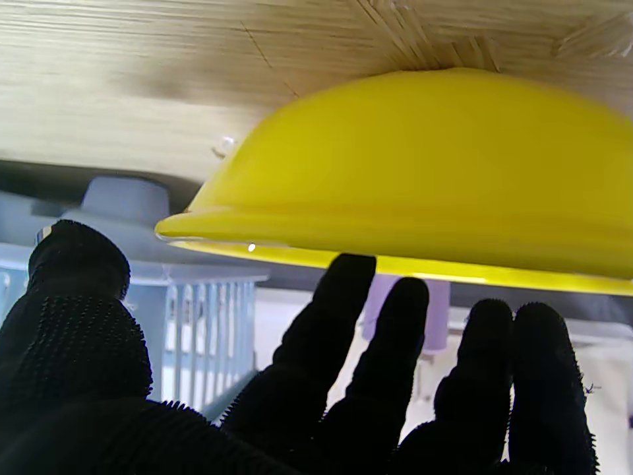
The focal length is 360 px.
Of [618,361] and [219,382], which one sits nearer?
[219,382]

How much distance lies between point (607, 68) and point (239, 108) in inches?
4.16

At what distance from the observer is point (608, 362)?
1.873 ft

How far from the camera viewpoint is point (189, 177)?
9.35 inches

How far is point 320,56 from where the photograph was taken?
0.092m

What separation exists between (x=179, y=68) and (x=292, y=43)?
37 millimetres

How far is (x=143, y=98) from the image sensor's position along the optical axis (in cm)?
12.7

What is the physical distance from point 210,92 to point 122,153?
0.105m

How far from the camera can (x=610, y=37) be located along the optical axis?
73 mm

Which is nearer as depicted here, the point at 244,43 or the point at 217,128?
the point at 244,43

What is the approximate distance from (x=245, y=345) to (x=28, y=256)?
234 mm

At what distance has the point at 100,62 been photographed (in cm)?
10.7

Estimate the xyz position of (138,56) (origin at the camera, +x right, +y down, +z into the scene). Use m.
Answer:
(-0.048, -0.049, 0.101)

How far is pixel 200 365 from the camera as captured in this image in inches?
11.99

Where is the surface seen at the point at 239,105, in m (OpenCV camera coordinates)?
(-0.026, -0.044, 0.124)

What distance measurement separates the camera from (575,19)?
0.228ft

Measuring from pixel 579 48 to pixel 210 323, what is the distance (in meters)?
0.312

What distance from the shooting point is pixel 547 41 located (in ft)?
0.251

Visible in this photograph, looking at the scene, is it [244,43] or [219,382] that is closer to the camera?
[244,43]

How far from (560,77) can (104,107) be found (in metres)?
0.149

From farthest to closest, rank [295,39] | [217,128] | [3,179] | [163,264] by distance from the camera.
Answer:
[3,179] > [163,264] > [217,128] > [295,39]

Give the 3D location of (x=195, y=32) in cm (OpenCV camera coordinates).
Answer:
(-2.9, -4.9, 8.9)

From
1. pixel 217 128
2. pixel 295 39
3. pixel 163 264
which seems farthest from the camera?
pixel 163 264
